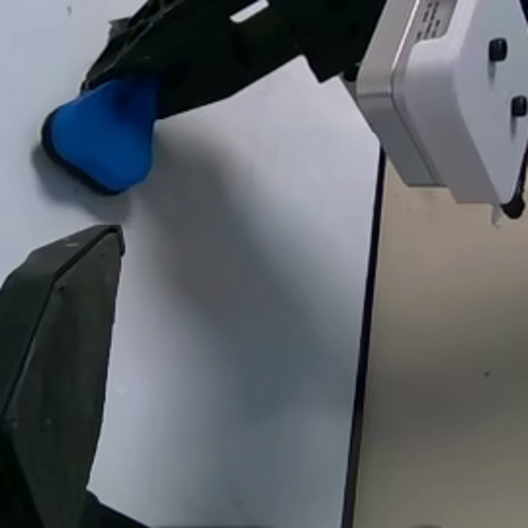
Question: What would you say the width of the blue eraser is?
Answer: It's about 1.4 inches across.

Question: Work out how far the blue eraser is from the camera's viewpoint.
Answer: It's 9.4 inches away.

